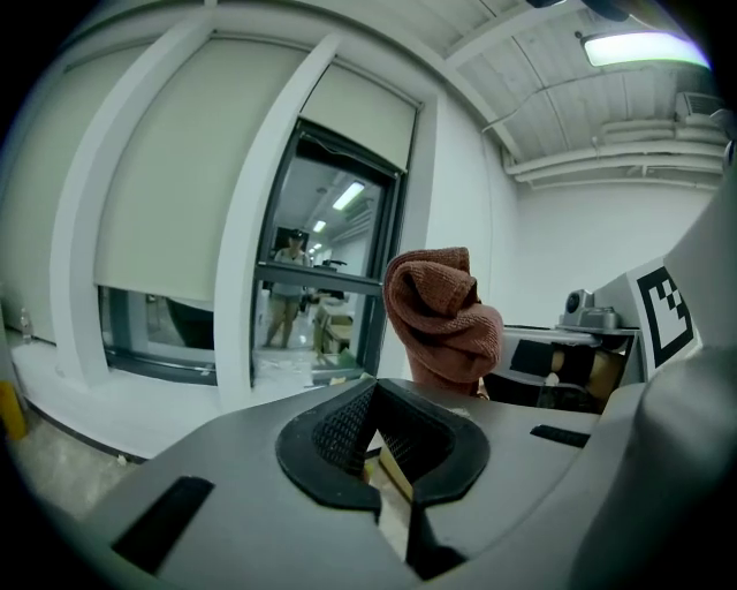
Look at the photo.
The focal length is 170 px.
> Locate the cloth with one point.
x=443, y=316
